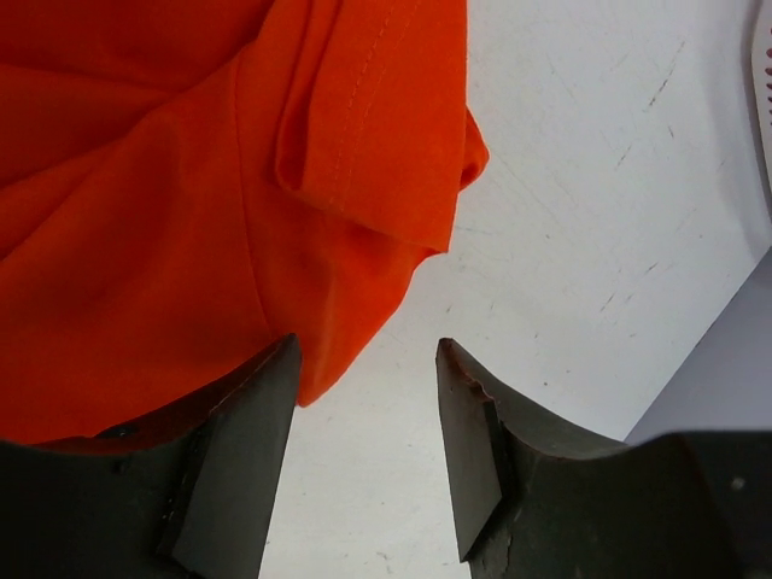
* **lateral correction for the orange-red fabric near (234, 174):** Left.
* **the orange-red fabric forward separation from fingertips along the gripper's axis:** 20 mm.
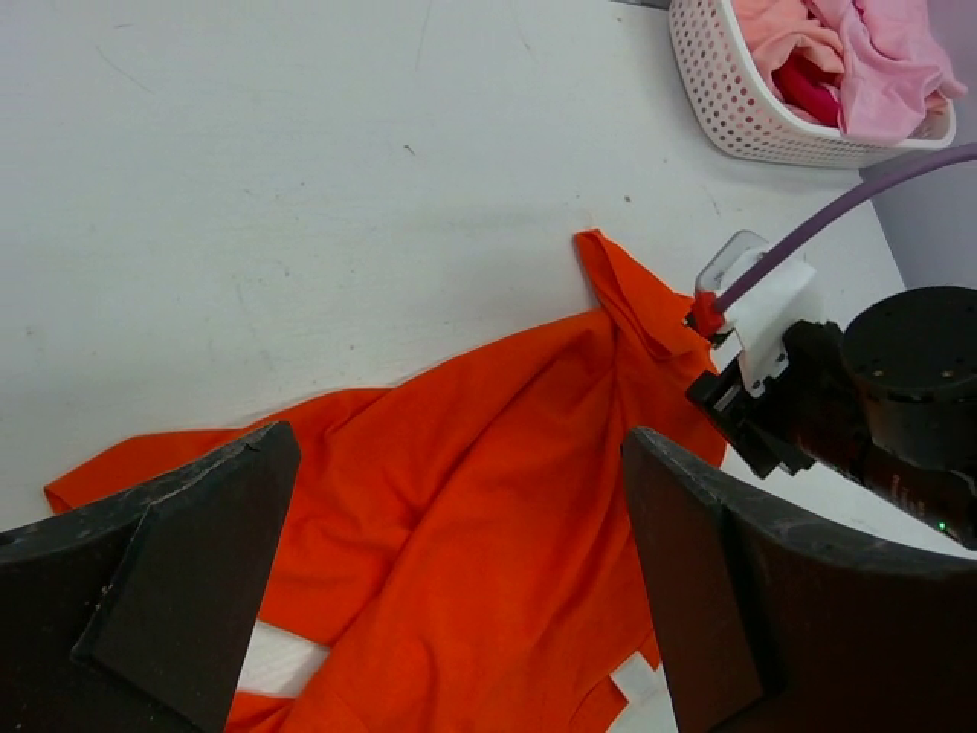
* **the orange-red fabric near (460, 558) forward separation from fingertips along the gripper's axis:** 63 mm.
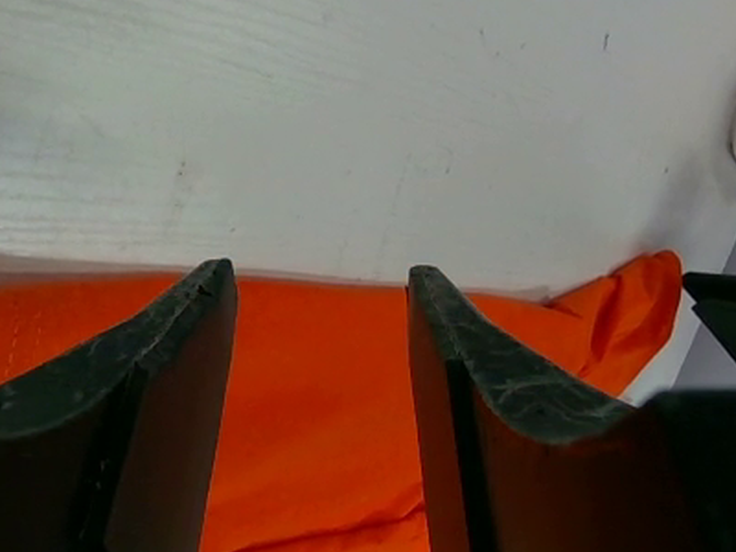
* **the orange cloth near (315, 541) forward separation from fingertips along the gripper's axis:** 9 mm.
